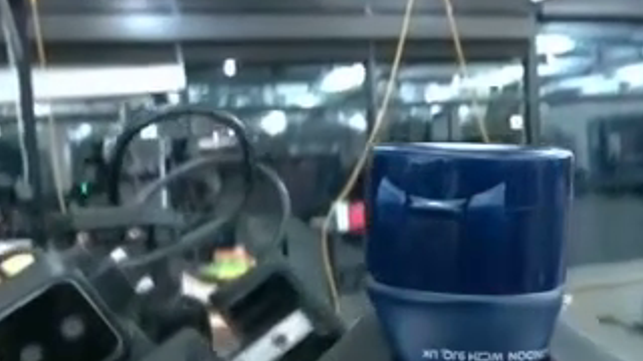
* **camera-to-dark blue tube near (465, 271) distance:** 0.08 m
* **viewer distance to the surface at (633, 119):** 5.17 m
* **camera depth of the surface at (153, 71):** 4.65 m
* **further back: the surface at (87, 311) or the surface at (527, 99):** the surface at (527, 99)
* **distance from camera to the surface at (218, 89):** 4.71 m
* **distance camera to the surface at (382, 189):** 0.09 m
